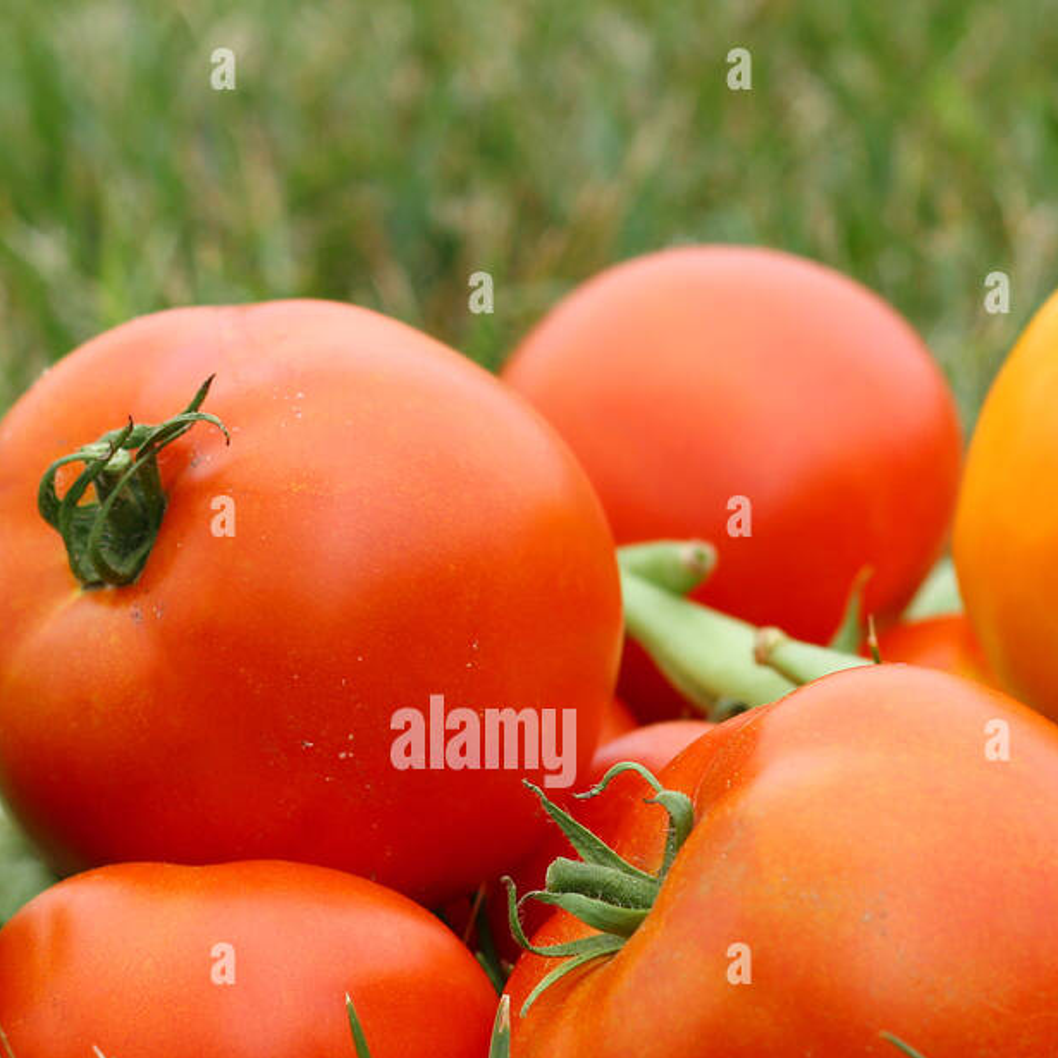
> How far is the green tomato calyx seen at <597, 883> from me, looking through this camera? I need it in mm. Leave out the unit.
371
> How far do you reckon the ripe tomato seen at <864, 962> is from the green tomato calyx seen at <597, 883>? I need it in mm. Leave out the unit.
35
